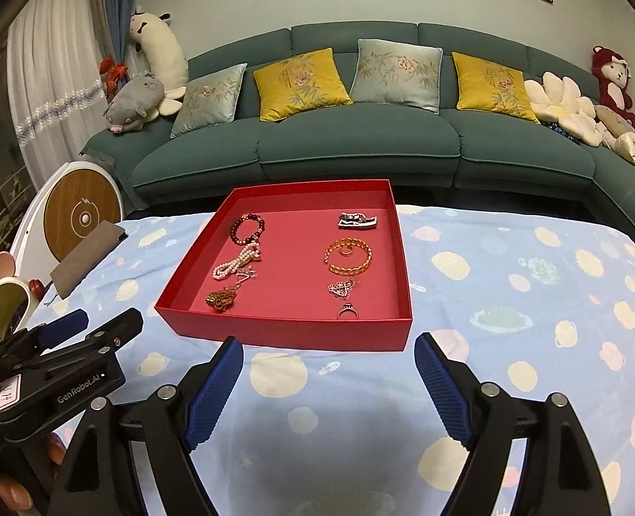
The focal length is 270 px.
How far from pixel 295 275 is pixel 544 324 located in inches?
11.33

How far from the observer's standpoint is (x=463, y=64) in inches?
35.23

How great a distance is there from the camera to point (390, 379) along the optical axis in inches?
7.72

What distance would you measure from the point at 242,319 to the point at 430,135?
2.734ft

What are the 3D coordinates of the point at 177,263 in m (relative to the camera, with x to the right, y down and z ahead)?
(-0.206, 0.007, 0.353)

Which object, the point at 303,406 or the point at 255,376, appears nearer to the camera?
the point at 303,406

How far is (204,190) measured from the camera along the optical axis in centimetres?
102.8

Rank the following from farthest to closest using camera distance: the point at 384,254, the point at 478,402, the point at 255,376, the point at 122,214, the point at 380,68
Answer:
1. the point at 122,214
2. the point at 380,68
3. the point at 384,254
4. the point at 255,376
5. the point at 478,402

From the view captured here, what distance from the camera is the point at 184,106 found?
3.803 ft

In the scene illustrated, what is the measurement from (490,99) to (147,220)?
1.34m

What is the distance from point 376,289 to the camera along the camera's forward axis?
0.27 meters

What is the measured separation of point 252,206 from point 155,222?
9.39 inches

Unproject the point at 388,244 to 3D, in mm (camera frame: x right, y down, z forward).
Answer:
(88, -17, 323)

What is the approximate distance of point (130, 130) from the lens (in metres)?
0.97

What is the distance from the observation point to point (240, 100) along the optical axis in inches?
46.72

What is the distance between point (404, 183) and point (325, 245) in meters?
0.68

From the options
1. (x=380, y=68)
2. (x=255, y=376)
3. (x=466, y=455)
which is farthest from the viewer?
(x=380, y=68)

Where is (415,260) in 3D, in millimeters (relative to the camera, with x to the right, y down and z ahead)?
(114, 2, 296)

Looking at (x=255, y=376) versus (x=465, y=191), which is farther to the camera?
(x=465, y=191)

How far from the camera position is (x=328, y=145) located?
0.82 meters

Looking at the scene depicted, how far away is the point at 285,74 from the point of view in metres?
1.04

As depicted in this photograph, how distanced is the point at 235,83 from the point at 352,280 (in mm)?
1323

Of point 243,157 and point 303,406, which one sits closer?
point 303,406
